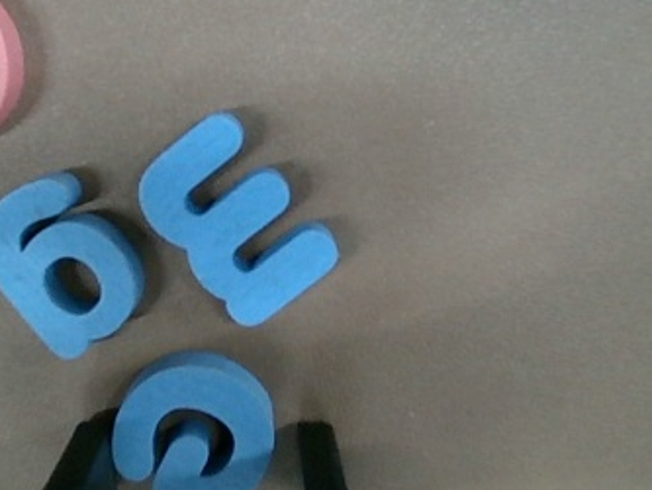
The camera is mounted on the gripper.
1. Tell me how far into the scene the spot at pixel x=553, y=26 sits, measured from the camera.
about 0.139 m
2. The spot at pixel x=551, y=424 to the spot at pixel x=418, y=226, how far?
about 0.050 m
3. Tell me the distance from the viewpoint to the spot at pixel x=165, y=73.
about 0.137 m
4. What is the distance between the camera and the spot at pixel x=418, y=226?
about 0.148 m
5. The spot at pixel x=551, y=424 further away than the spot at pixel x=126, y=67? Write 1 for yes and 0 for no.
1
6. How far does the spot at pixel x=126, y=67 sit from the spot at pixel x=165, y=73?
about 0.007 m
